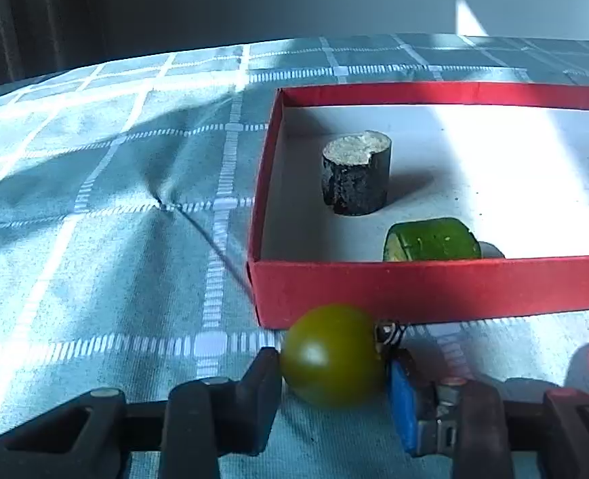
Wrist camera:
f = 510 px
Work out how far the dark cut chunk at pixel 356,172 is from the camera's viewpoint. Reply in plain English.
It's about 238 millimeters away.
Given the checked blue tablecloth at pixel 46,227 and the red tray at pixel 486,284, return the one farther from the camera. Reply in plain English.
The checked blue tablecloth lies farther out.
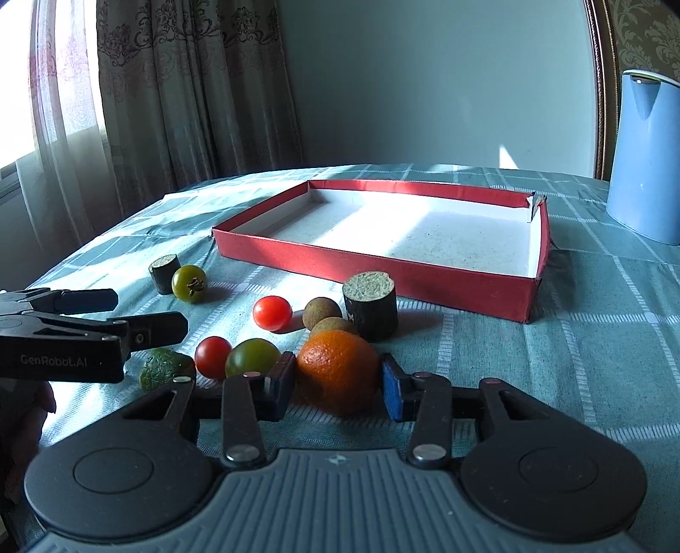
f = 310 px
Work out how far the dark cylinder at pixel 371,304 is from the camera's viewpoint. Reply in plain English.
It's about 188 millimeters away.
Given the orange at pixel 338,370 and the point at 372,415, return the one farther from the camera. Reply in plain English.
The point at 372,415 lies farther out.
